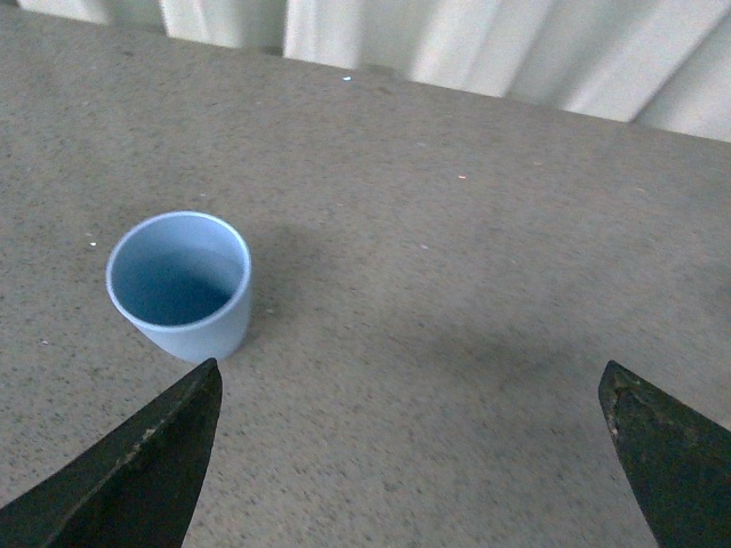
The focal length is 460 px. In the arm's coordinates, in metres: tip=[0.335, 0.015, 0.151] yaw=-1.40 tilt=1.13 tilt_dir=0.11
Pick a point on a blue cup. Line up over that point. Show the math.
Blue cup: pixel (178, 271)
Spot straight below the gripper: (328, 515)
Gap right in the picture ~ -0.113 m
Gap up in the picture ~ 0.137 m
Picture right, in the arm's axes = (cos(yaw), sin(yaw)) = (cos(-1.40), sin(-1.40)) = (0.170, -0.985)
Picture up, in the arm's axes = (-sin(yaw), cos(yaw)) = (0.985, 0.170)
Move = gap right * picture right + gap up * picture up = -0.113 * (0.170, -0.985) + 0.137 * (0.985, 0.170) = (0.116, 0.135) m
New position = tip + move = (0.335, 0.015) + (0.116, 0.135) = (0.451, 0.150) m
Distance to move = sqrt(0.116**2 + 0.135**2) = 0.178 m
Lined up already (within 0.02 m)? 0.178 >= 0.02, so no
